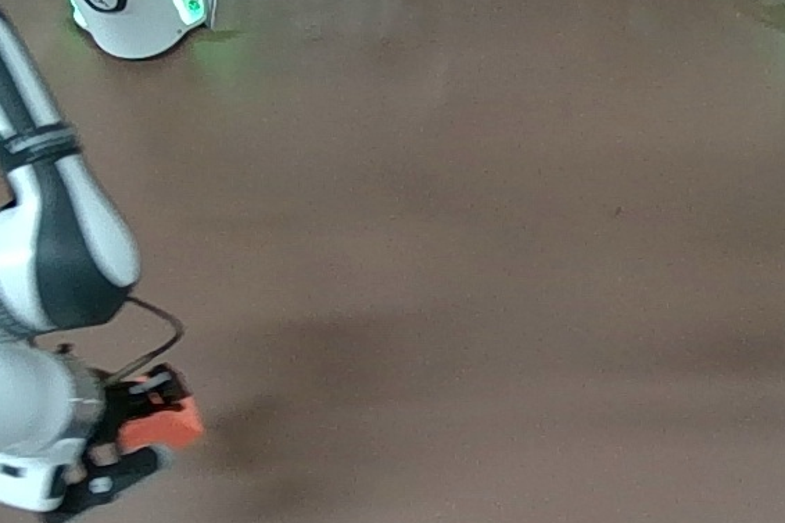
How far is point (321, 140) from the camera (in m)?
1.240
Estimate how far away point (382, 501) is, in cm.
106.6
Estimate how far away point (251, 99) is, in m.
1.270
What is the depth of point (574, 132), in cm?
123.5
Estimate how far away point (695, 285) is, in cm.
115.5
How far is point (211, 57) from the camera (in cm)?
128.9
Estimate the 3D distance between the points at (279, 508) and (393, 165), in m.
0.471
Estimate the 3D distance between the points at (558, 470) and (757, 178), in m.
0.474
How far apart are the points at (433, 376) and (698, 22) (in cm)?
63.8
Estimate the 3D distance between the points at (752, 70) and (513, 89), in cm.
33.3
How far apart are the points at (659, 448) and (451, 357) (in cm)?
27.5
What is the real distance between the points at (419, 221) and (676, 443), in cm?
43.3
